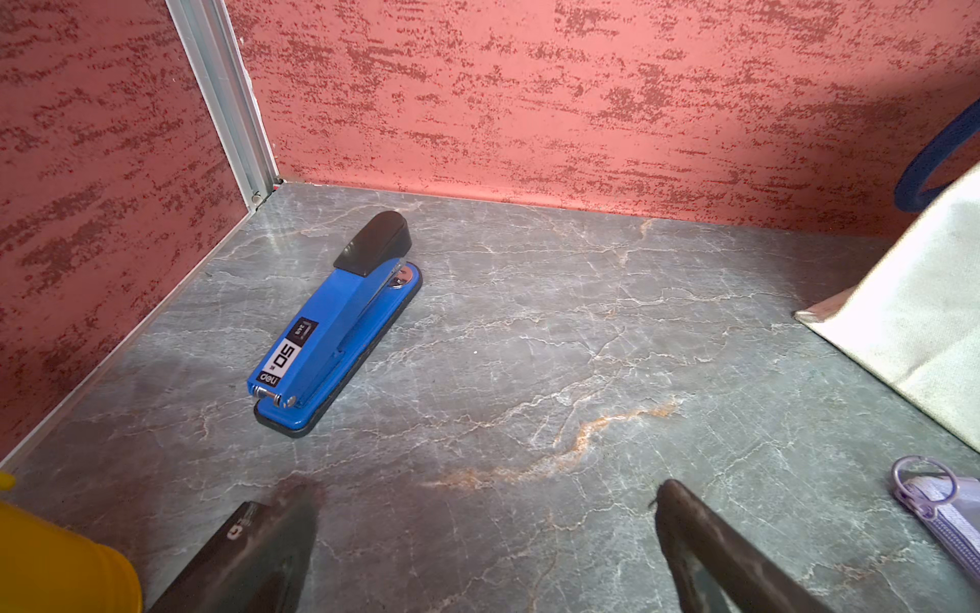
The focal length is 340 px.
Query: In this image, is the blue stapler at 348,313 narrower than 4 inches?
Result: yes
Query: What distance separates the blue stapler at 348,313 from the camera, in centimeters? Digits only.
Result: 22
